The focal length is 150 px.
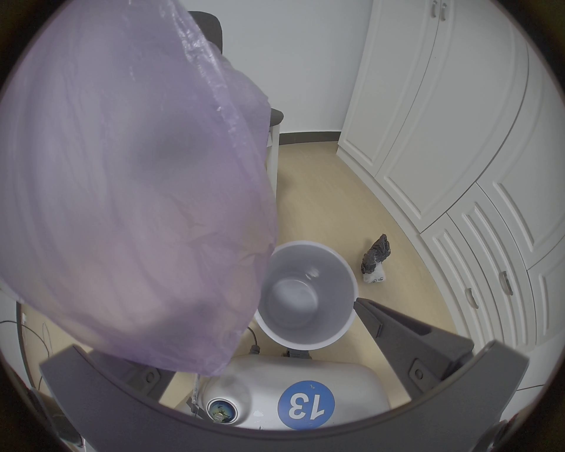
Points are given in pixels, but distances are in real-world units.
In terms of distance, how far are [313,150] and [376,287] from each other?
3.254 ft

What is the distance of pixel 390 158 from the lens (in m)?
0.642

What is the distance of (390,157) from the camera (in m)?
0.644

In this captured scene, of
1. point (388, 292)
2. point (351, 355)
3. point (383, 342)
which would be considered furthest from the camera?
point (388, 292)

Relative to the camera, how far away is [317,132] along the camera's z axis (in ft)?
3.536

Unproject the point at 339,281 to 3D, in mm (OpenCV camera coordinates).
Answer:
(143, 138, 358)

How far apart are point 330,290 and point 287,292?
6.56 inches

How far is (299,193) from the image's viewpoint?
0.787 metres

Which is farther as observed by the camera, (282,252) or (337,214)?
(337,214)

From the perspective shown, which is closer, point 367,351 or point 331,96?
point 367,351

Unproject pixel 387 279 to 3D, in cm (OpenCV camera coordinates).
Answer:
(44.4, 22.2, 55.2)

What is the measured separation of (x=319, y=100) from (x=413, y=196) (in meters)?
0.866

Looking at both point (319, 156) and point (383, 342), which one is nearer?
point (383, 342)

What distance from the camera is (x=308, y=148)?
1077 millimetres

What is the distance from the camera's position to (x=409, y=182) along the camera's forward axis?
1.923ft

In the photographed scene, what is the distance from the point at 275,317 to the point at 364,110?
108.7 centimetres

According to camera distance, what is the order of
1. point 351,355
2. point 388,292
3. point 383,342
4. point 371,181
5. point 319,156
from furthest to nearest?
point 319,156 > point 371,181 > point 388,292 > point 351,355 > point 383,342

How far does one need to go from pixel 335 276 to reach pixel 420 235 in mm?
585

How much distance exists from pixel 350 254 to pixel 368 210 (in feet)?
1.023

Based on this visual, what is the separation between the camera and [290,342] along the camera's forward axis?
0.231 meters

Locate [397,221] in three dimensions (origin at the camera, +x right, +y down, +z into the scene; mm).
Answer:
(634, -28, 719)

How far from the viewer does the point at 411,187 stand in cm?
58.3

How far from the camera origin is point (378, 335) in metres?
0.065
